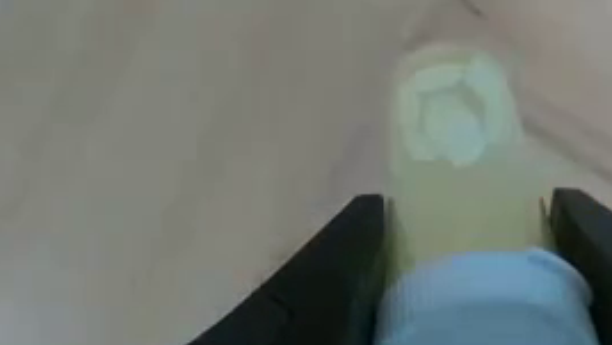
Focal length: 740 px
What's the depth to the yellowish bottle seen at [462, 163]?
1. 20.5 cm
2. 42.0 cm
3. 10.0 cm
3. 10.0 cm
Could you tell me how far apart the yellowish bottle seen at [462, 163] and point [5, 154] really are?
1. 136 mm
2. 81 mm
1. 136 mm
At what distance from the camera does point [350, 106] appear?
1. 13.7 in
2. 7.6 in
2. 7.6 in
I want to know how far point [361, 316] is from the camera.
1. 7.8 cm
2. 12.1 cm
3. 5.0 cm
1. 7.8 cm
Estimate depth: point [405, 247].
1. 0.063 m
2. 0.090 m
2. 0.090 m
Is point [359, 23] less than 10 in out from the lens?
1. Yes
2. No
1. Yes
